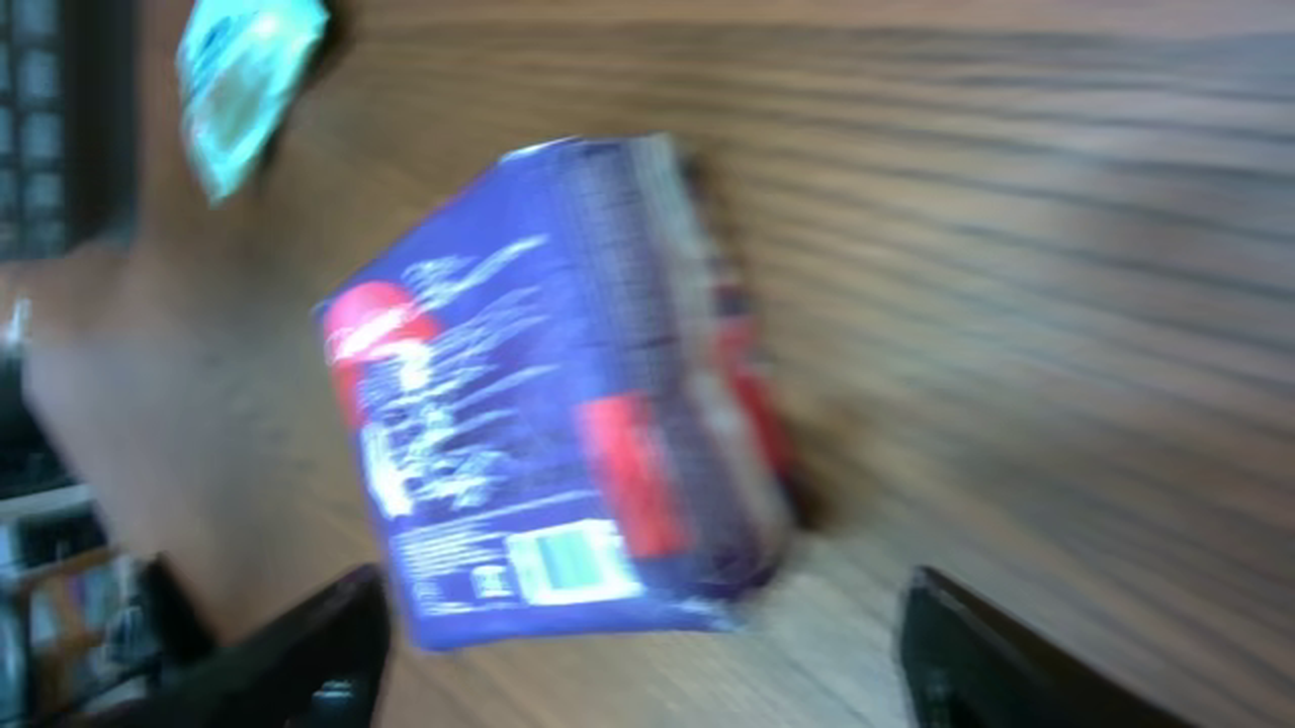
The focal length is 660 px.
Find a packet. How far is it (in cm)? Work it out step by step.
Pixel: (537, 334)
Opposite edges: (489, 170), (623, 630)
Apparent size = √((623 − 489)² + (630 − 170)²) = 479 px
Physical size ≈ 11.7 cm
Depth = focal length × physical size / apparent size = 660 × 11.7 / 479 = 16.1 cm
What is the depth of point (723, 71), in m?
0.184
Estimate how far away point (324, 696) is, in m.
0.079
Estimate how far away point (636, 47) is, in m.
0.201
